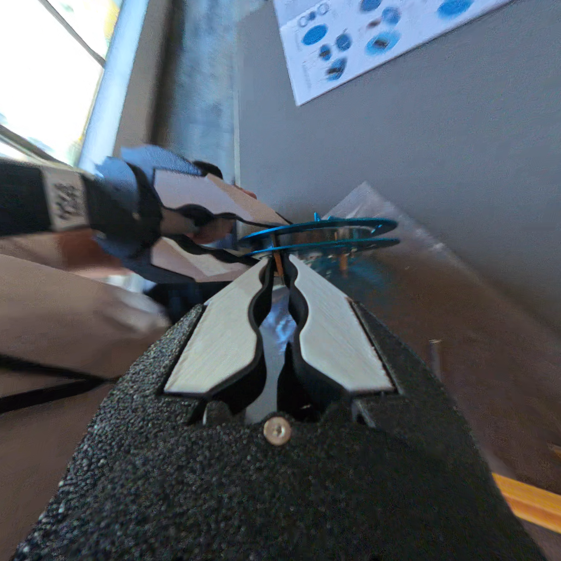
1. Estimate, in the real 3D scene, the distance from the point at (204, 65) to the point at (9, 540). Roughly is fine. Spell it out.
two hundred eighty-two centimetres
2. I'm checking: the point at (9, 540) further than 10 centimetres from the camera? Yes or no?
yes
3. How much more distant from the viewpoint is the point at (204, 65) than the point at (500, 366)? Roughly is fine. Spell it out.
one hundred eighty-eight centimetres
